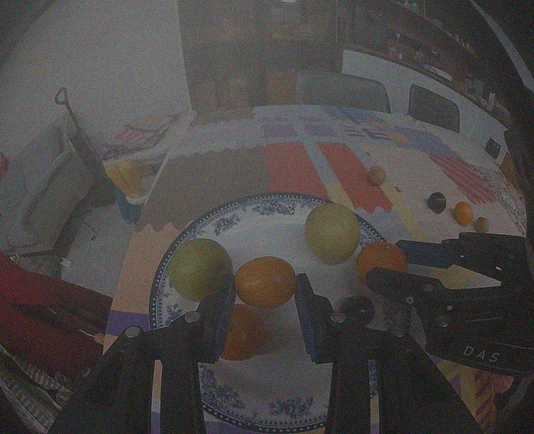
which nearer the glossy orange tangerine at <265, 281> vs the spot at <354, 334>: The spot at <354, 334>.
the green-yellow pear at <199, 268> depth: 5.1 inches.
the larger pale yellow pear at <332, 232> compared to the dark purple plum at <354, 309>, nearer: The dark purple plum.
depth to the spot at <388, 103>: 21.6 inches.
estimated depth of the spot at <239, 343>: 4.3 inches.
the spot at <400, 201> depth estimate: 9.1 inches.
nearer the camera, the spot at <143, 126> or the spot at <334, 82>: The spot at <334, 82>.
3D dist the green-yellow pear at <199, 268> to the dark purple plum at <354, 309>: 4.4 inches.
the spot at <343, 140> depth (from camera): 13.6 inches.
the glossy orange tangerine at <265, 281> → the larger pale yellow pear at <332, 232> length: 2.8 inches.
